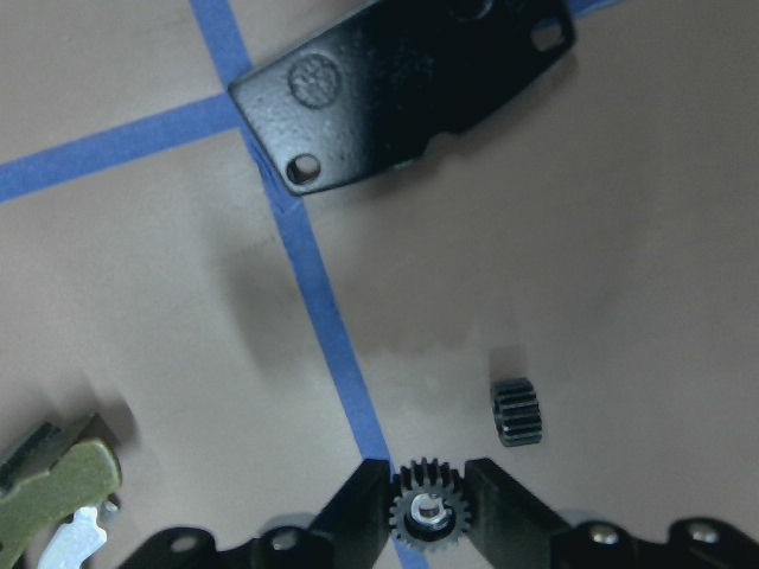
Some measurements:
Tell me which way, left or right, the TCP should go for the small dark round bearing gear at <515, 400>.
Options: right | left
right
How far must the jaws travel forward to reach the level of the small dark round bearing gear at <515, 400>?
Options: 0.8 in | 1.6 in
0.8 in
